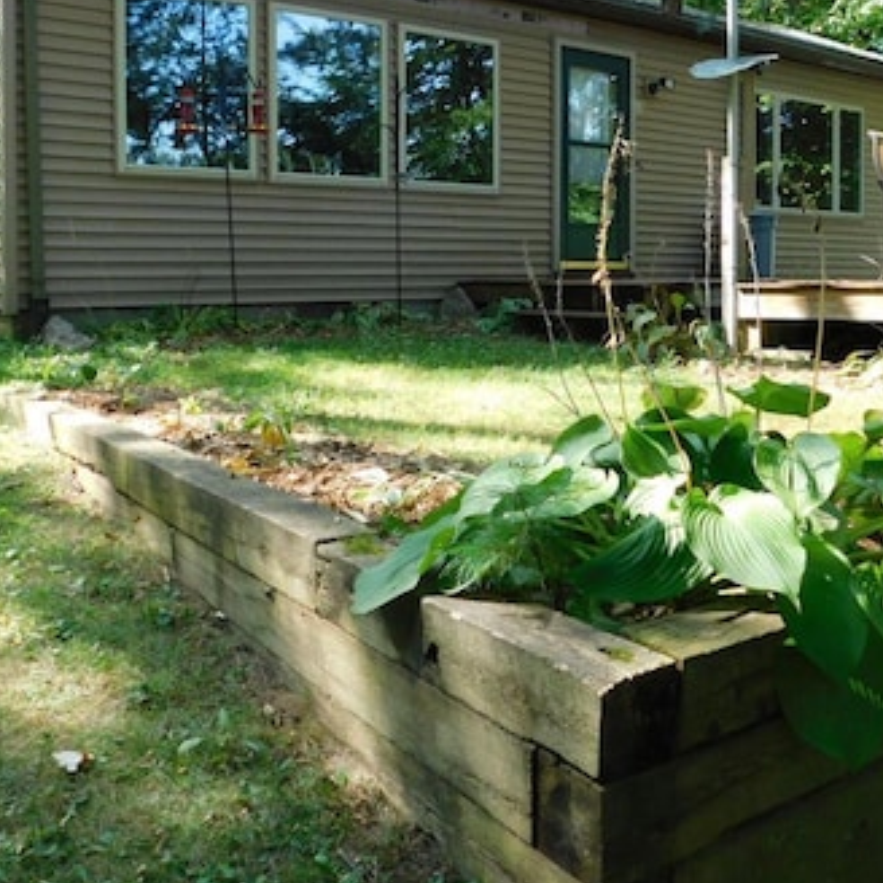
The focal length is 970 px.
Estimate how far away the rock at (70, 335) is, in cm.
630.1
